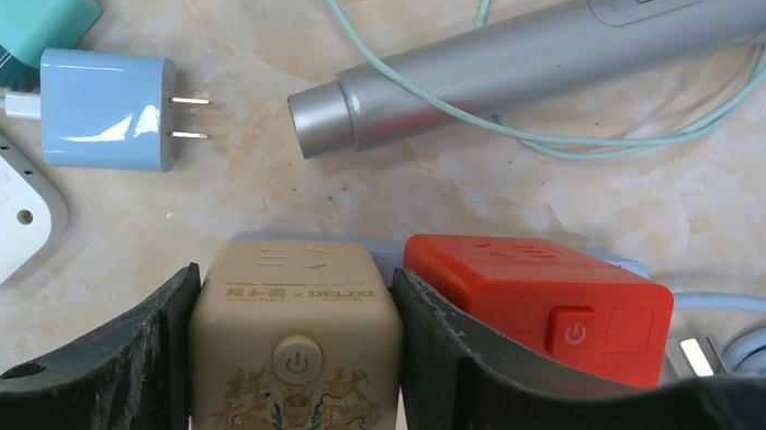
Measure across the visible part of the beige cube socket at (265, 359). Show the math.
Physical span ≈ 5.5 cm
Edges: (190, 359), (400, 359)
Span in the image = 400 − 190 = 210 px
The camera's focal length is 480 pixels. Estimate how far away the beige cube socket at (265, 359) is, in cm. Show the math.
Depth = focal length × physical span ÷ span in the image = 480 × 5.5 ÷ 210 = 12.6 cm
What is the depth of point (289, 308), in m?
0.122
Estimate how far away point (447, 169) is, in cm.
20.5
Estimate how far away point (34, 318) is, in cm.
20.4
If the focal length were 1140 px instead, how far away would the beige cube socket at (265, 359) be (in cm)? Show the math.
Depth = focal length × physical span ÷ span in the image = 1140 × 5.5 ÷ 210 = 29.9 cm
